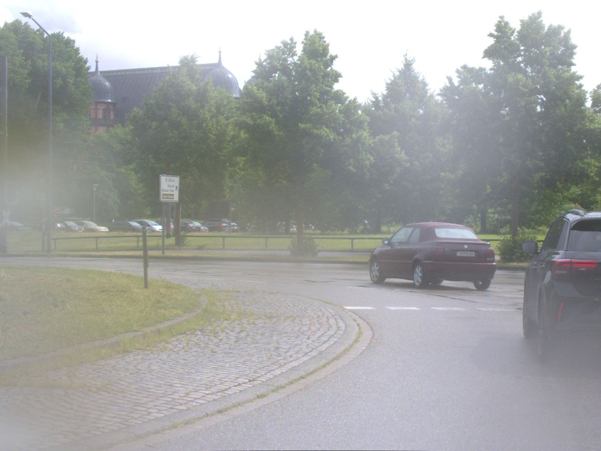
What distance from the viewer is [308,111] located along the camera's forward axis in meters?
52.8

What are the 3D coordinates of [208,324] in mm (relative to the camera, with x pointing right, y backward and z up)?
(-1073, -15046, -1148)

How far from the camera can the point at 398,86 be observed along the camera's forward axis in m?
60.1

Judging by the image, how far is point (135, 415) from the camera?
8742 mm

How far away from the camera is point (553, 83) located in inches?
1817

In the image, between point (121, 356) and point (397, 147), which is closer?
point (121, 356)

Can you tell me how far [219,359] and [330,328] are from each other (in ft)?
12.3

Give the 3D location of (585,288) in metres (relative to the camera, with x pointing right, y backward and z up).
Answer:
(2.68, -12.11, -0.59)

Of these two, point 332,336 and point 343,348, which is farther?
point 332,336

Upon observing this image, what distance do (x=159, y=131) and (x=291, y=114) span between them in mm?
15411

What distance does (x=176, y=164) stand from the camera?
64283 mm

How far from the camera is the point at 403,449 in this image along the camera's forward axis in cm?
797

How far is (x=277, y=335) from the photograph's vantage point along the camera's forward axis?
14539mm

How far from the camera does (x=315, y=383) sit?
11.0 m

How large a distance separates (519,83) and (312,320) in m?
30.2

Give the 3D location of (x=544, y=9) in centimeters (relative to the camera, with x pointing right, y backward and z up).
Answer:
(902, -4739, 791)

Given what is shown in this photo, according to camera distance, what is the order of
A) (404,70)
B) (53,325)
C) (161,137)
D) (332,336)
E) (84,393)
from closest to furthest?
1. (84,393)
2. (53,325)
3. (332,336)
4. (404,70)
5. (161,137)

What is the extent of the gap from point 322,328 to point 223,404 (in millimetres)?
5794

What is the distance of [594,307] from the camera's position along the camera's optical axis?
1206 centimetres

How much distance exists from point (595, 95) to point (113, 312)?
32682 mm

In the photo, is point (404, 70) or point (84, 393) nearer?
point (84, 393)

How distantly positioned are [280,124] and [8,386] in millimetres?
41326

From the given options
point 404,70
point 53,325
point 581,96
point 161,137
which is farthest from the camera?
point 161,137
